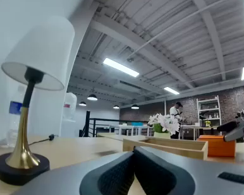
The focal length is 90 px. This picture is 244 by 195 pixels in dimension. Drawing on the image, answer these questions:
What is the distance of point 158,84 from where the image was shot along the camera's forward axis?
13.474 ft

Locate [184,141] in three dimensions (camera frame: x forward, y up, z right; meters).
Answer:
(0.231, -0.132, 0.183)

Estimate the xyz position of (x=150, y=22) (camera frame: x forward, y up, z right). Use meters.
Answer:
(1.634, 1.547, 0.551)

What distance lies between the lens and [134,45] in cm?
193.3

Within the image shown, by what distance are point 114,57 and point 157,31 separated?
1.391 meters

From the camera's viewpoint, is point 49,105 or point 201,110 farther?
point 201,110

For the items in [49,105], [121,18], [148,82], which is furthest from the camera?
[148,82]

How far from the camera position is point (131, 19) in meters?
1.631

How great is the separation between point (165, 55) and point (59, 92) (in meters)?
2.703

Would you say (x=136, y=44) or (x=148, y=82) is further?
(x=148, y=82)

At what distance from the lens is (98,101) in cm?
510.4

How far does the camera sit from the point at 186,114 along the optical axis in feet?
11.369

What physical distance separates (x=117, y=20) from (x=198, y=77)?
142.58 inches

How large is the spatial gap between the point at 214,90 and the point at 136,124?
11.325 feet

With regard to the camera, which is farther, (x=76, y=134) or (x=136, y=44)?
(x=76, y=134)

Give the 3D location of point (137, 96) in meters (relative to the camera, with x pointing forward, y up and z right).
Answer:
(4.733, 0.035, 0.806)

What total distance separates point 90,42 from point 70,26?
8.195ft

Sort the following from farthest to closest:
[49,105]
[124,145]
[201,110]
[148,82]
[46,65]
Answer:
[148,82], [201,110], [49,105], [124,145], [46,65]

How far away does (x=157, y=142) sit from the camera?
300 millimetres

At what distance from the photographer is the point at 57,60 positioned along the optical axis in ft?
0.575

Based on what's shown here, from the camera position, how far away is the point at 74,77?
403.2 centimetres

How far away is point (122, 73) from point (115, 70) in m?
0.293

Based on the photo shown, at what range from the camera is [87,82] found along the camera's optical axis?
4252 mm
